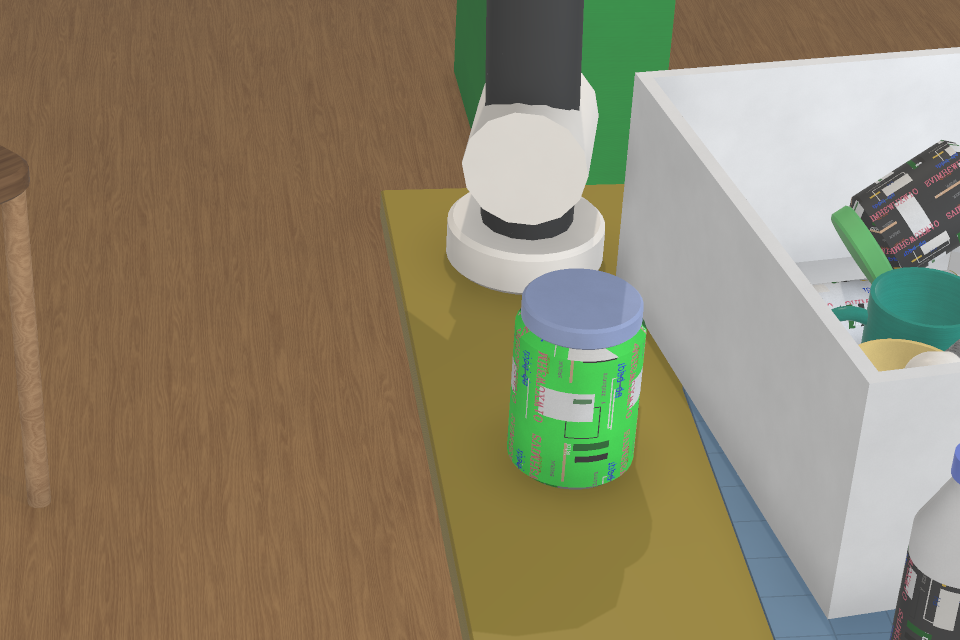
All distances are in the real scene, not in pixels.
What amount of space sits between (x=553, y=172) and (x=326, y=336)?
55.29 inches

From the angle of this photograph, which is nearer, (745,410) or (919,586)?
(919,586)

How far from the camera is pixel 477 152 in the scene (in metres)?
1.486

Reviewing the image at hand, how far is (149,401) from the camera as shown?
270.9cm

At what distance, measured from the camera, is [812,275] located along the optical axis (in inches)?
61.78

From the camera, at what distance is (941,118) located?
1.549 m

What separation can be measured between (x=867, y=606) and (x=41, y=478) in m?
1.461

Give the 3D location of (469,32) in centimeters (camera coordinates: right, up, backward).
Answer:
(-1.7, 46.8, -337.4)

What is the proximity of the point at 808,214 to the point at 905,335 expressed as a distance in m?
0.250

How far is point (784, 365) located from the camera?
126.0cm

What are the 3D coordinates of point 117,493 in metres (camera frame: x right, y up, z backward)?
(-0.445, -0.213, -2.540)

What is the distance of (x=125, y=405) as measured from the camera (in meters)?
2.699

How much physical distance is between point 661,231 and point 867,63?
20.6 centimetres

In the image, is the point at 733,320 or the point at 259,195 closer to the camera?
the point at 733,320

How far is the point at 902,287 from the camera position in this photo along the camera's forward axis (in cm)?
138.9

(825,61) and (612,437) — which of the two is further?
(825,61)

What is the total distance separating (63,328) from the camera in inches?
112.08
